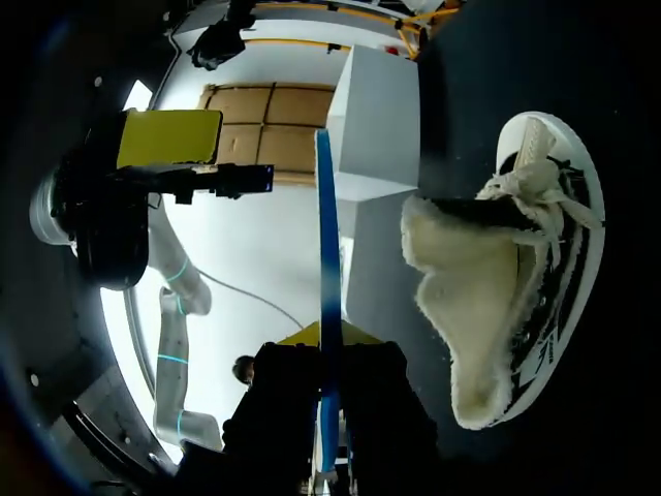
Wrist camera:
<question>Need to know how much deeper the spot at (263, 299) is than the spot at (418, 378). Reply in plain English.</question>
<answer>Roughly 124.1 cm.</answer>
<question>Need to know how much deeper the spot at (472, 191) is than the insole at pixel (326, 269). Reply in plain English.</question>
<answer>Roughly 12.6 cm.</answer>
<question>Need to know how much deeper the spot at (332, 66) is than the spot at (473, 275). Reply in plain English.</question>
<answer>Roughly 124.0 cm.</answer>
